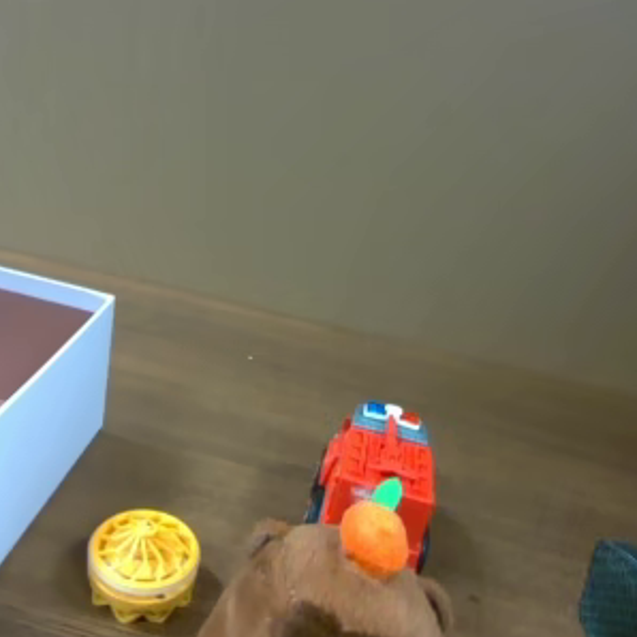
(1) Please work out how wide the yellow wheel at 146,546 is. (Unit: inches) Format: JSON
Solution: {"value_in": 1.9}
(2) Compare the depth of the brown plush at 321,631 and the red toy truck at 377,449. Which is farther? Format: JSON
Solution: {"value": "red toy truck"}
(3) How far back from the lens is the yellow wheel at 146,546, in inches? Format: JSON
Solution: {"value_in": 12.7}
(4) dist the red toy truck at 377,449 to the brown plush at 321,631, in inches? Format: JSON
Solution: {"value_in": 6.6}
